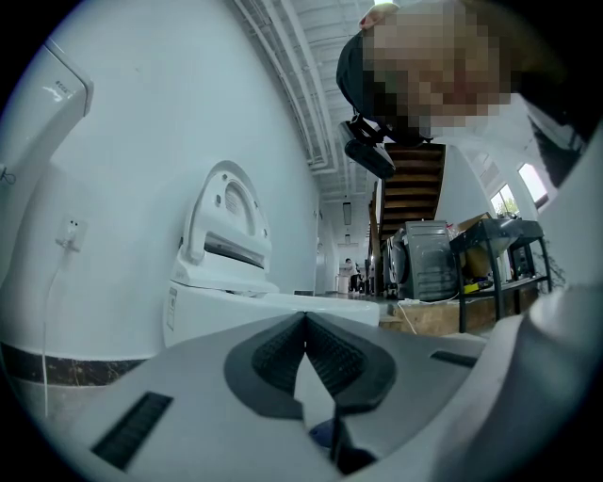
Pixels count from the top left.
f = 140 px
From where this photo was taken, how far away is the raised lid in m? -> 0.43
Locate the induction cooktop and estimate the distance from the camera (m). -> not in this picture
